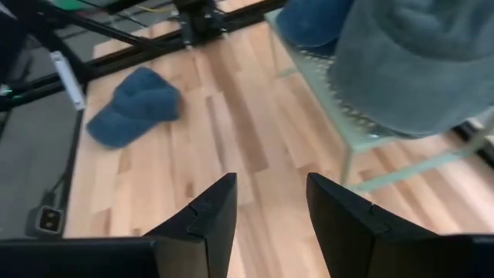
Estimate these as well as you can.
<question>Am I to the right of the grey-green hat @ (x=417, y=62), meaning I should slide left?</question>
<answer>No</answer>
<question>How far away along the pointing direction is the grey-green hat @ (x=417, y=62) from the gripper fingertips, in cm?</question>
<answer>16.1</answer>
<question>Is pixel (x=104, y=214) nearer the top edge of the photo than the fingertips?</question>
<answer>No</answer>
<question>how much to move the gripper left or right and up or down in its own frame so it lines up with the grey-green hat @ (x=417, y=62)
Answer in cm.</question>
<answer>15.3 to the right; 4.0 up</answer>
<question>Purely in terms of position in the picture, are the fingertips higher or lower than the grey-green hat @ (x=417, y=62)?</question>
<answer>Lower</answer>
